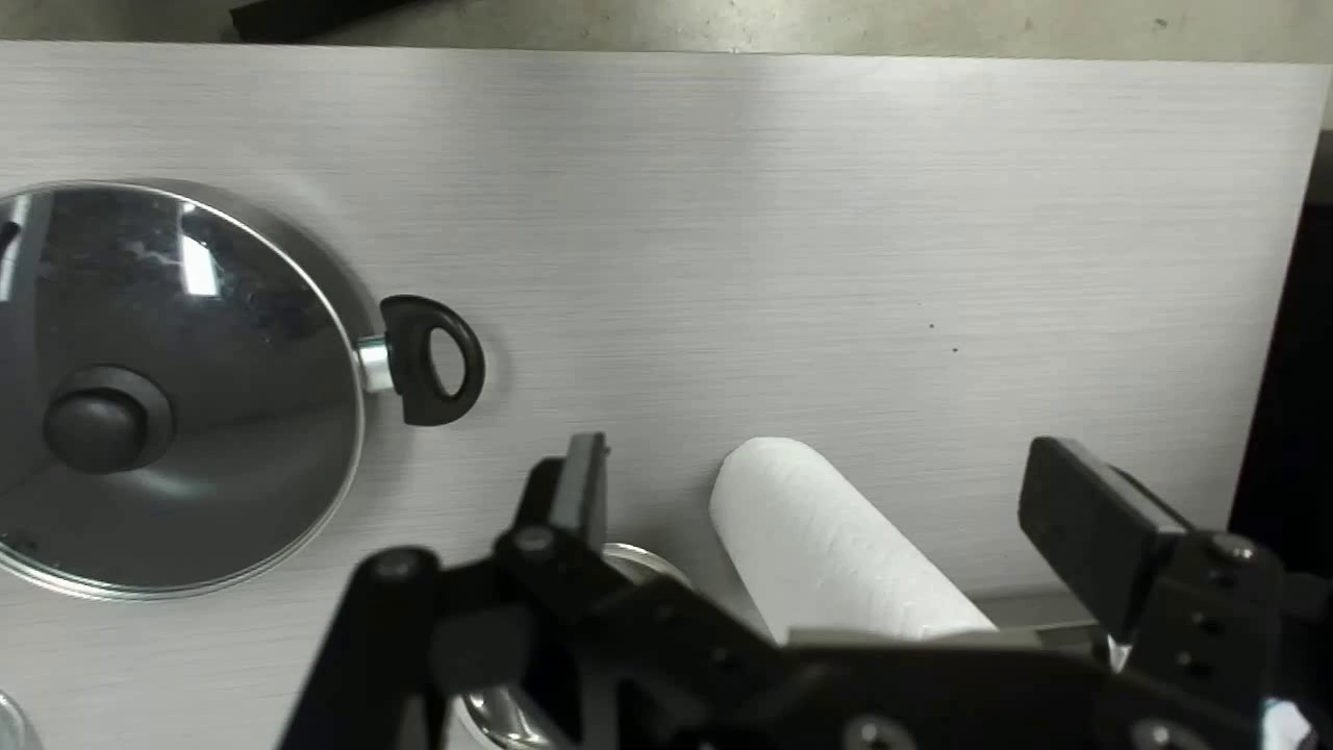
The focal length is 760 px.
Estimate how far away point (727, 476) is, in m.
0.598
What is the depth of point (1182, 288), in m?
0.646
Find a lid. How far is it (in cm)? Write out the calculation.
Location: (182, 389)
Opposite edges: (181, 195), (181, 593)
Span in pixels = 593 - 195 = 398 px
True span ~ 23.5 cm
Depth = focal length * true span / span in pixels = 760 * 23.5 / 398 = 44.9 cm
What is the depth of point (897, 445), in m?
0.640
